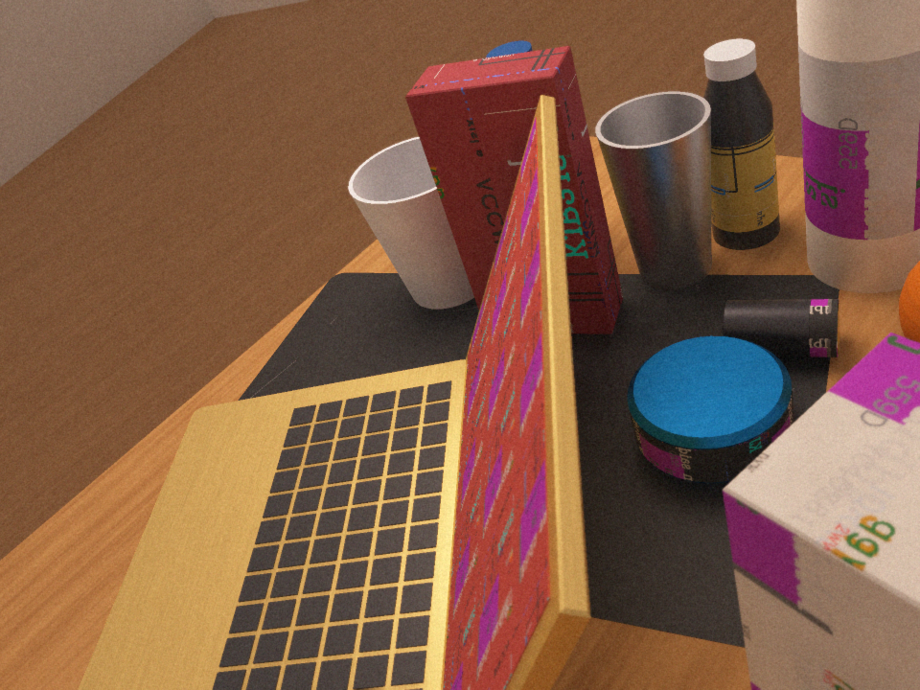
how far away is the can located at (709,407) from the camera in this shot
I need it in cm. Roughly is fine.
44
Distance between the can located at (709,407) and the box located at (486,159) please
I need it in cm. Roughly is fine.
19
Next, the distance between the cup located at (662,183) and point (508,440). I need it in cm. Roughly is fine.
25
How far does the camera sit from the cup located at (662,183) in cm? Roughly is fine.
52
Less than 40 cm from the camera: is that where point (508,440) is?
yes
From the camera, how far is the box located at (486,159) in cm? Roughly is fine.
50
